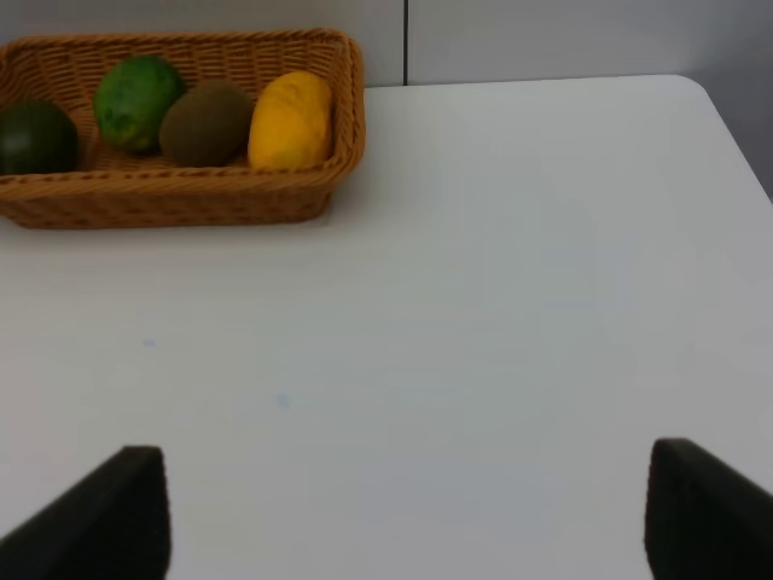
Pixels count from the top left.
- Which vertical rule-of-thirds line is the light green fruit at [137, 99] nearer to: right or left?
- Left
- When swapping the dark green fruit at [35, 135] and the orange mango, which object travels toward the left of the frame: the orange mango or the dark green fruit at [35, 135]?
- The orange mango
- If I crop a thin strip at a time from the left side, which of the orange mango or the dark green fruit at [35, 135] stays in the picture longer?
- The orange mango
